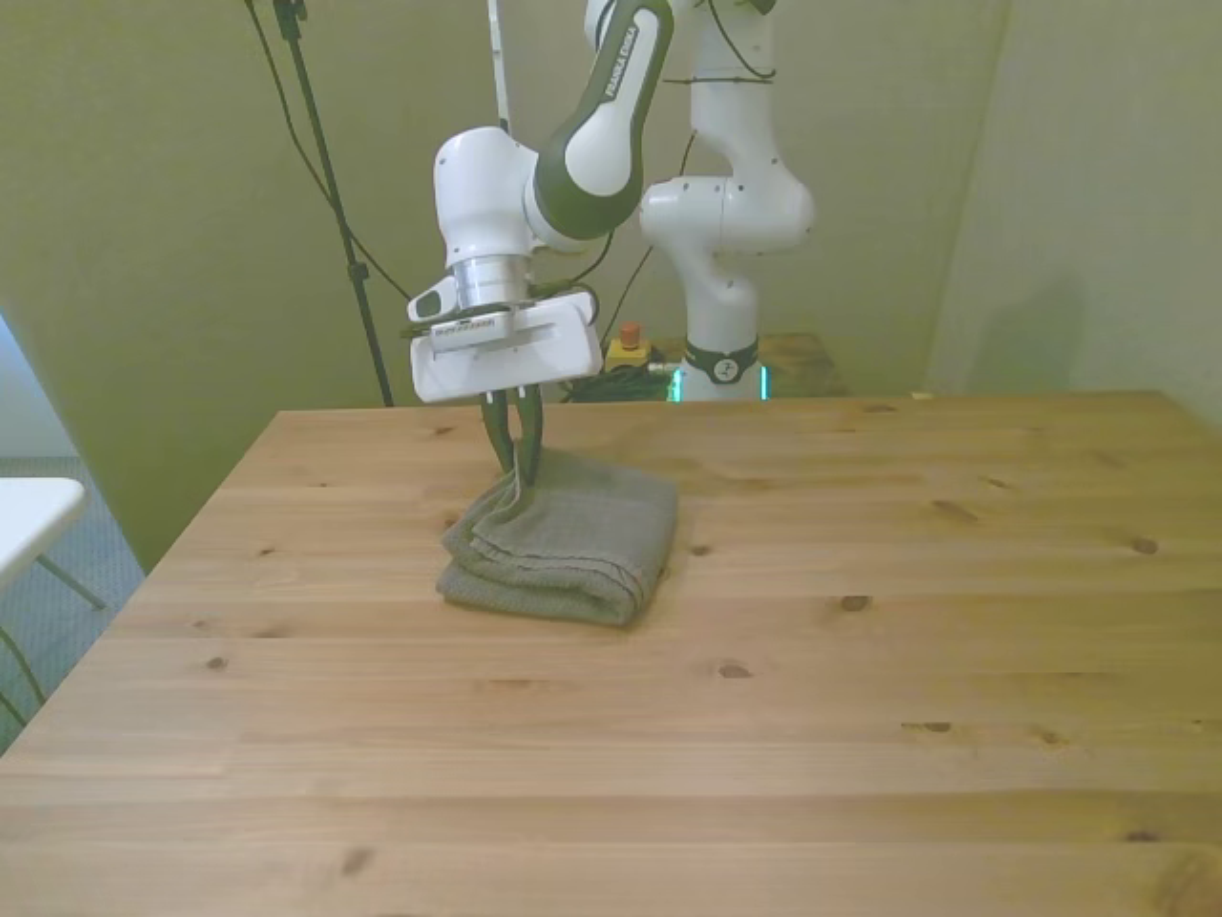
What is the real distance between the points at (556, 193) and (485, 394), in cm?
21.2
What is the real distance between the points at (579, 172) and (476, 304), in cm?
15.9
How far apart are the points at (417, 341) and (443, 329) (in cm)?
3.5
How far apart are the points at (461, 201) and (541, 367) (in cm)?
17.4
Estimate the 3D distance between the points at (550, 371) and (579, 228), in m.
0.14
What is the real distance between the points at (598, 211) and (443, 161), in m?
0.17
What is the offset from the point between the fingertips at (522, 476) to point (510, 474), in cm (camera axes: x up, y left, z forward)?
0.2, 1.2, 0.3
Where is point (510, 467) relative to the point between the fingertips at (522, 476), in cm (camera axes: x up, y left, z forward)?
1.0, 1.2, 0.5
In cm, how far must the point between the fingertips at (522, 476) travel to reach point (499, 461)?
2.8
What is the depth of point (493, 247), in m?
0.72
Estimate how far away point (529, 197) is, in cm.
71.9
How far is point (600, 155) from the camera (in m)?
0.66
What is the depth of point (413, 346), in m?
0.77
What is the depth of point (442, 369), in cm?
77.1
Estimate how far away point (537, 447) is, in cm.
76.5
